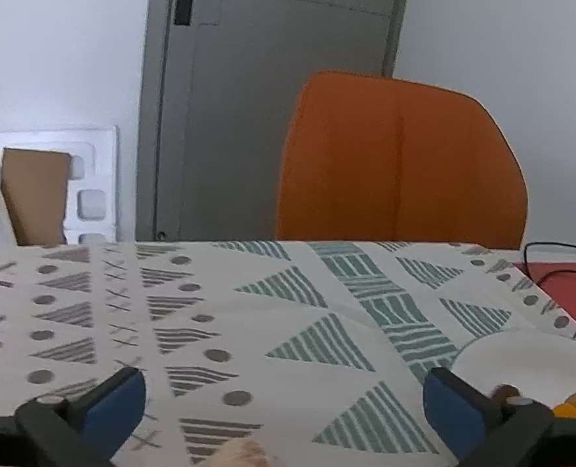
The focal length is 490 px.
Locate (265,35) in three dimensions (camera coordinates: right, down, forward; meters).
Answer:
(-0.076, -0.677, 1.566)

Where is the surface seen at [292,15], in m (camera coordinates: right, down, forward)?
(0.017, -0.751, 1.561)

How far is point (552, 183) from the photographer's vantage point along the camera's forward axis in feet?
3.47

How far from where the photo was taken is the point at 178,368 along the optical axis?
318mm

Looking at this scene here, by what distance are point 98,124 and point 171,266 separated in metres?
1.27

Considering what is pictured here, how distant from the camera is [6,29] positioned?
1292mm

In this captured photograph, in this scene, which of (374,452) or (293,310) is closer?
(374,452)

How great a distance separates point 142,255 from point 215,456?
0.24m

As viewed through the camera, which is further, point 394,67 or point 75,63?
point 394,67

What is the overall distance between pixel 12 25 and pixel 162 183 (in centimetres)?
77.8

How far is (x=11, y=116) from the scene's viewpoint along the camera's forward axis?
1422 mm

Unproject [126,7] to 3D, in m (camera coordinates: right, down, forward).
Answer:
(-0.517, -0.735, 1.394)

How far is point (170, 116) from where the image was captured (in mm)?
1593

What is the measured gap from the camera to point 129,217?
170.1cm

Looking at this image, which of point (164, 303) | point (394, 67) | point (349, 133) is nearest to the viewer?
point (164, 303)

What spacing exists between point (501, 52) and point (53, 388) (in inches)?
52.24

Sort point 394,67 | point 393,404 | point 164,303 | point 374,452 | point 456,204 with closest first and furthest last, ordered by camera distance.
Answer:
1. point 374,452
2. point 393,404
3. point 164,303
4. point 456,204
5. point 394,67

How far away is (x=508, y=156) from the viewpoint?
2.695 ft

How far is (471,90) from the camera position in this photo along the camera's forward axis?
133.3 centimetres

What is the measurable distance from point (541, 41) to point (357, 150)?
0.70 meters

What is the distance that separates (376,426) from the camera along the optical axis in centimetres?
29.8

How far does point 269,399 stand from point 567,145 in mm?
1019

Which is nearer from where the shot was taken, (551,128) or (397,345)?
(397,345)
